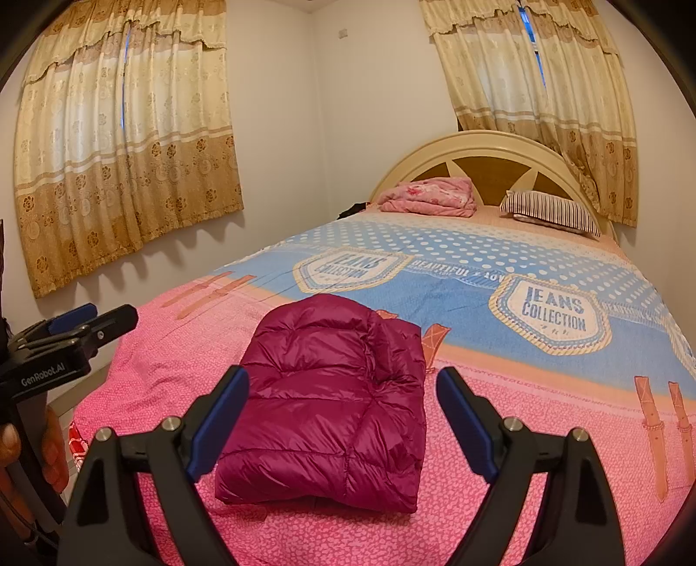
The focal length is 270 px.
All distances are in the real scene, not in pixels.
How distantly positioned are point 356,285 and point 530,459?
618mm

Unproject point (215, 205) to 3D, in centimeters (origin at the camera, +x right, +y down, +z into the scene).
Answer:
(-79.2, -58.0, 151.0)

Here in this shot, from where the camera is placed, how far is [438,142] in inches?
61.51

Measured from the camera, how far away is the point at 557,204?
104.9 centimetres

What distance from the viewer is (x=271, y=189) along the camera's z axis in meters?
1.906

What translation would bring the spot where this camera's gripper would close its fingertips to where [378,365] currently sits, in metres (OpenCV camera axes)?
(0.042, 0.041, 0.161)

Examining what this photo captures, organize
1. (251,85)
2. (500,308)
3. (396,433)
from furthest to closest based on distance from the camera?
(251,85) > (500,308) > (396,433)

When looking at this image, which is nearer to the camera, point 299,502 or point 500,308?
point 299,502

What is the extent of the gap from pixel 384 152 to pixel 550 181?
1.279 m

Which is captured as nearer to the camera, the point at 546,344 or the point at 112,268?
the point at 546,344

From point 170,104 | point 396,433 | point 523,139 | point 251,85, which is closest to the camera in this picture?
point 396,433

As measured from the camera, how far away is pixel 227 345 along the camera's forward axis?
0.483 meters

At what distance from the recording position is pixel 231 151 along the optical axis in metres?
1.469

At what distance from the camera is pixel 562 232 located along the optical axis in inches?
40.24

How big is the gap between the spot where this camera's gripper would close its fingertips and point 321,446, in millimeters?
107

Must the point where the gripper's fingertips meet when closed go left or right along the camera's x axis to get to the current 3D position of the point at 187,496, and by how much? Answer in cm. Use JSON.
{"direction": "left", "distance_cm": 4.0}

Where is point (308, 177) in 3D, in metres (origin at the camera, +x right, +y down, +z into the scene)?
(-0.277, -1.040, 2.174)

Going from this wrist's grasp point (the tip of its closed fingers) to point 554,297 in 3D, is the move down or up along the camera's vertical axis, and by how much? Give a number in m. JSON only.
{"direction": "up", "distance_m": 0.034}

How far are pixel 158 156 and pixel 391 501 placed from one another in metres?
1.661

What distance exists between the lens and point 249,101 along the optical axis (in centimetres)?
149.2

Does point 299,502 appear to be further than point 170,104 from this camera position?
No

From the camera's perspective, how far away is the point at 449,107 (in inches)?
56.04

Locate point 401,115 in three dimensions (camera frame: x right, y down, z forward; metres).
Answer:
(0.469, -1.380, 1.662)

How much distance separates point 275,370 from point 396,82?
219.4 centimetres

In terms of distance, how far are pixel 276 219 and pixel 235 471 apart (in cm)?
203.4

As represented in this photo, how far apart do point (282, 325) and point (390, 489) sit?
0.246m

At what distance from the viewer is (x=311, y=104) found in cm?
193.8
